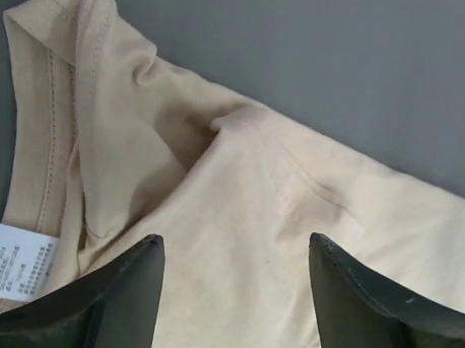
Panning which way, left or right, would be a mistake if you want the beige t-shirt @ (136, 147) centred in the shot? right
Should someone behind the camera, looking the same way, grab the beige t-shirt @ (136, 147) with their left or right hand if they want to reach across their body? right
